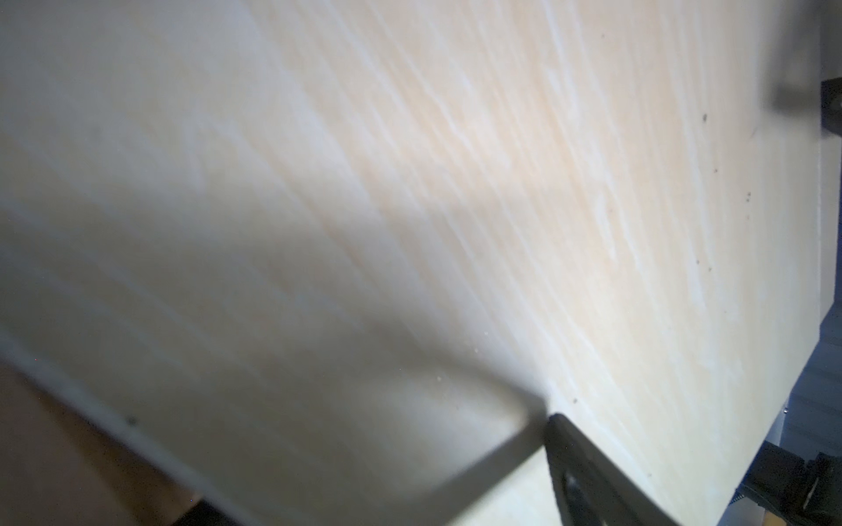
**In order to align with the pale wooden board at 340,211, should the arm translate left or right? Tell me briefly.**
Going by the photo, left.

**Report the pale wooden board at 340,211's offset above or below the gripper's aim line in the tool frame. Tell me briefly.**
Move 2.8 inches up.

